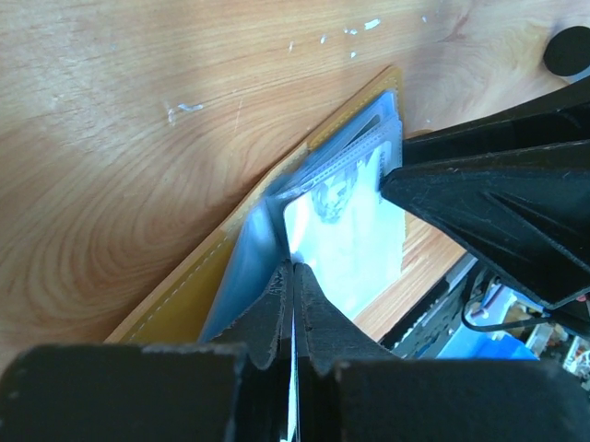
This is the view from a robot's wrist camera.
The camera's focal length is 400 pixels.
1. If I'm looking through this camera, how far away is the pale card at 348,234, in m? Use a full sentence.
Along the camera's viewing axis, the pale card at 348,234 is 0.162 metres out.
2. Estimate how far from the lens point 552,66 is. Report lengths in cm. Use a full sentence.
Looking through the camera, point 552,66 is about 31.1 centimetres away.
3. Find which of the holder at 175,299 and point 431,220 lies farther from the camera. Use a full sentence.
Of the holder at 175,299 and point 431,220, the one with the larger depth is point 431,220.
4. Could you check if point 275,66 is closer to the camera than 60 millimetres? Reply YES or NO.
NO
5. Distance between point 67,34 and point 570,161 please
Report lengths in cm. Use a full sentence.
Going straight from point 67,34 to point 570,161 covers 13.6 centimetres.
